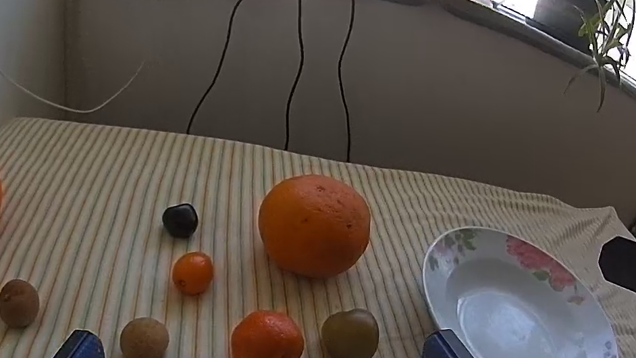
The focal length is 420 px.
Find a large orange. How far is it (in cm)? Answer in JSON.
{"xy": [314, 221], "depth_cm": 24.8}
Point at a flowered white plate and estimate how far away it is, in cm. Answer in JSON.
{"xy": [524, 315], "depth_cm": 27.3}
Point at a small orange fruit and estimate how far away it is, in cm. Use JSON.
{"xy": [265, 342], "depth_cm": 19.7}
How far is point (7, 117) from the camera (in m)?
0.37
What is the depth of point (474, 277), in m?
0.29
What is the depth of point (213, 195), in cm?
32.9
